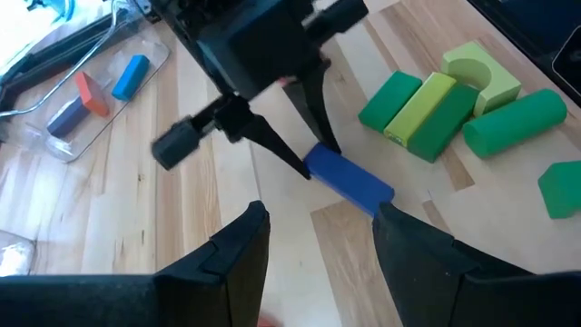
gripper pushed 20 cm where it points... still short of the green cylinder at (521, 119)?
No.
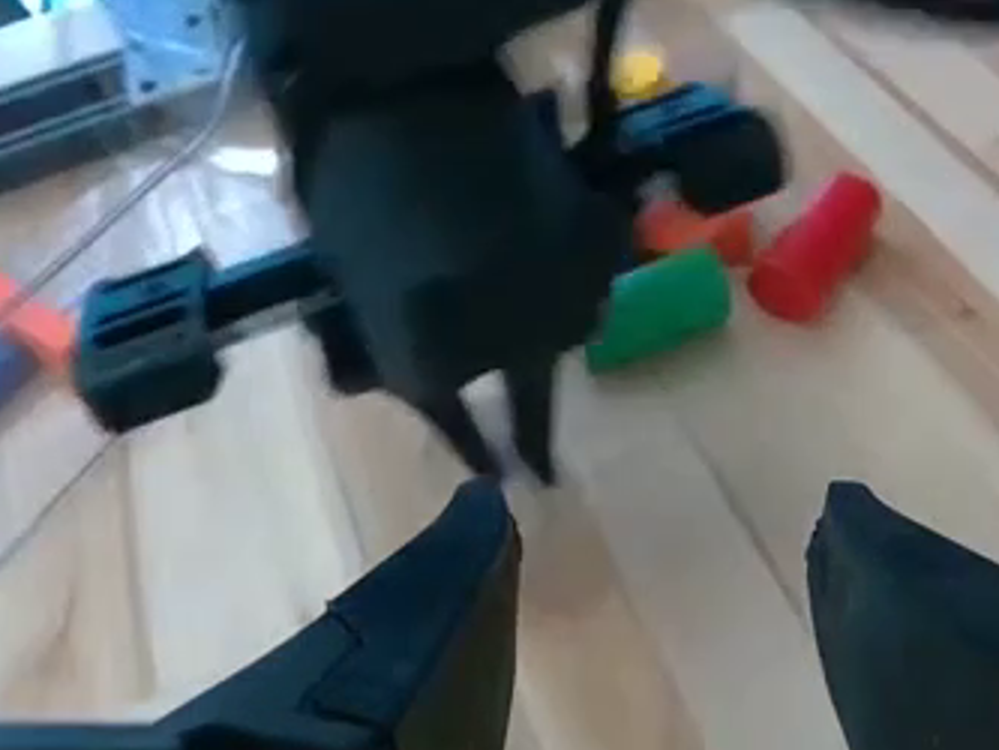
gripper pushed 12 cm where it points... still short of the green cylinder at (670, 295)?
Yes.
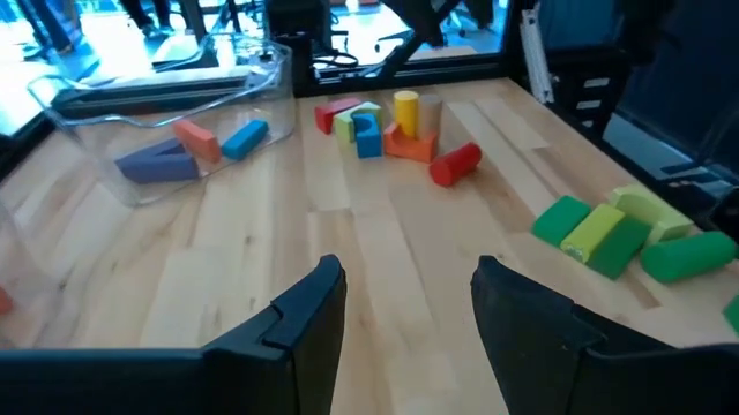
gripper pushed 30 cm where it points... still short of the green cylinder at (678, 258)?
No.
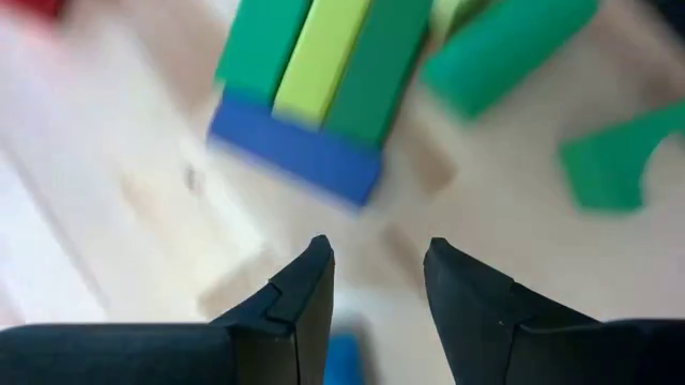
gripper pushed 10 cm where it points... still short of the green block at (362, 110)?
No.
